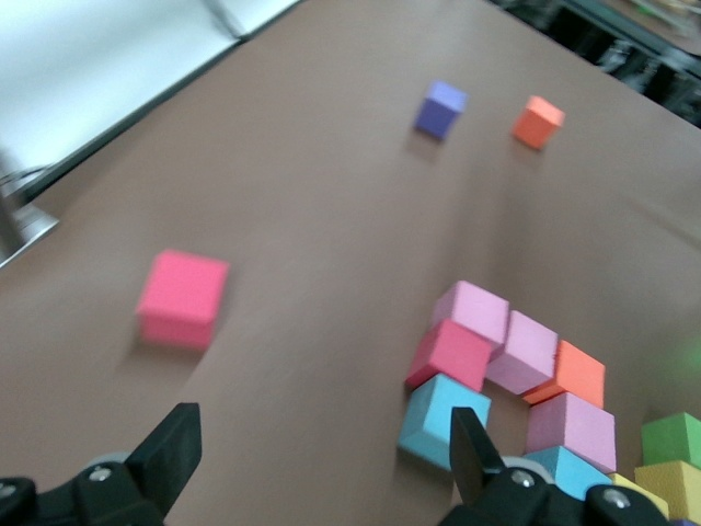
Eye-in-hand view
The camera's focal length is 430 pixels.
If you index the photo as a matrix with rows counted from the top, does the pink block at <181, 296> sit in an earlier row than the yellow block at <675, 481>? Format: JSON

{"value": "yes"}

Treating the image as a 2D array with row 0 at the bottom, is the pink block at <181, 296> in a higher-numbered row than the light blue block at <424, 437>? Format: JSON

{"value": "yes"}

If the yellow block at <675, 481> tows the light blue block at <424, 437> behind it, which way is the pair heading in the image, left or right? Format: JSON

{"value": "right"}

A sideways reach starts at the light blue block at <424, 437> and ends at the yellow block at <675, 481>. Which image direction is that, left or right? Format: JSON

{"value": "right"}

